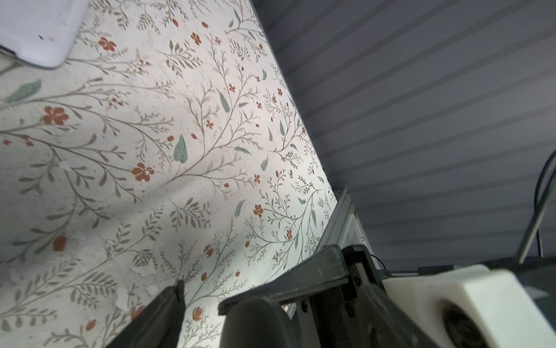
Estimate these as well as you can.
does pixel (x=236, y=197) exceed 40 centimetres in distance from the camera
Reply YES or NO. NO
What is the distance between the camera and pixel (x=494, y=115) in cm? 42.8 centimetres
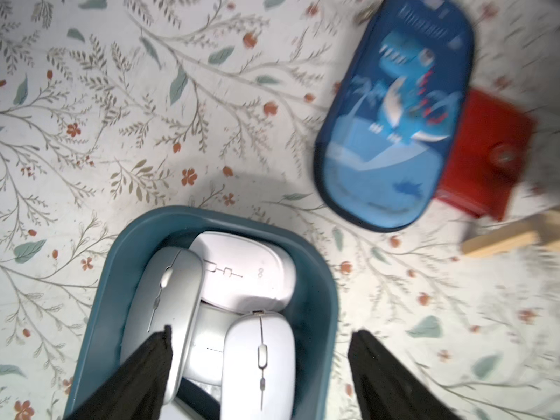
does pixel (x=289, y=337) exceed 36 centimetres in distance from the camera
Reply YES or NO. NO
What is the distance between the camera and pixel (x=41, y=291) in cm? 20.2 centimetres
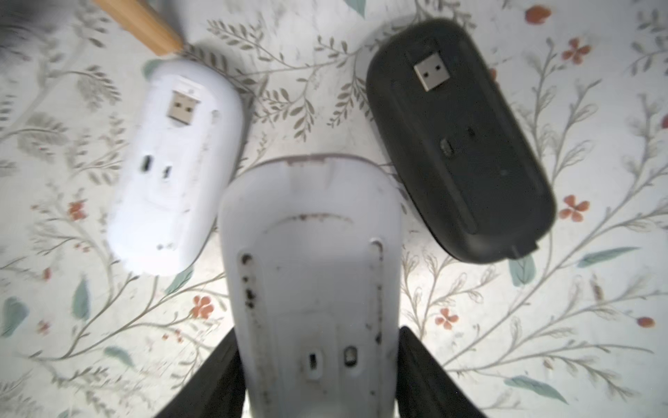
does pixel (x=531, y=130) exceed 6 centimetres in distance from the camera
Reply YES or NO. YES
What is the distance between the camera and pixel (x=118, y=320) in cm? 16.3 centimetres
